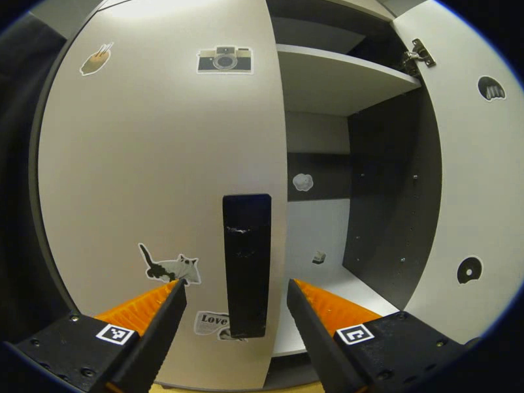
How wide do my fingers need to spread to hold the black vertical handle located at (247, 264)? 2.9 centimetres
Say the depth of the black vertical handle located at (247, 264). 12.6 centimetres
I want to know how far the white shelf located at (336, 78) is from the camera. 24.3 centimetres
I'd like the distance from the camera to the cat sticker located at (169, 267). 16.5 centimetres
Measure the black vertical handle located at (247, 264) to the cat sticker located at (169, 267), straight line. 7.9 centimetres
